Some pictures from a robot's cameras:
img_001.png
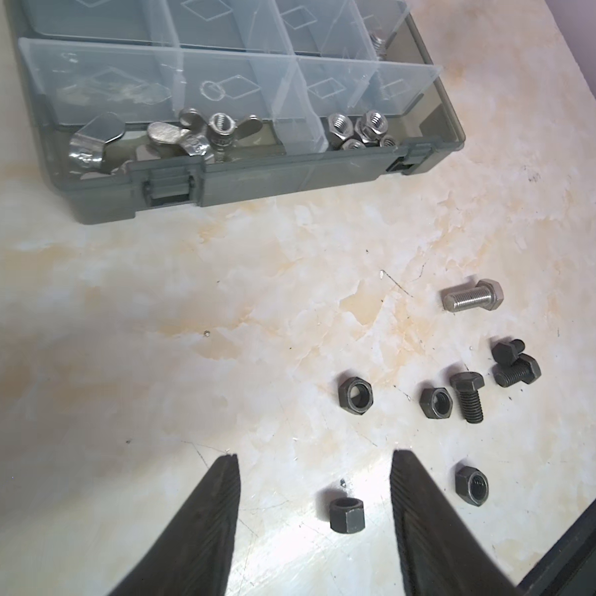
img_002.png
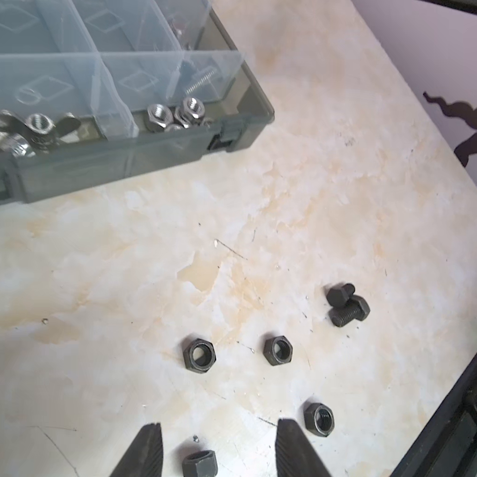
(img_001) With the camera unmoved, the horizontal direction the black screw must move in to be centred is left.
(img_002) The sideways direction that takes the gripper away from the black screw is left.
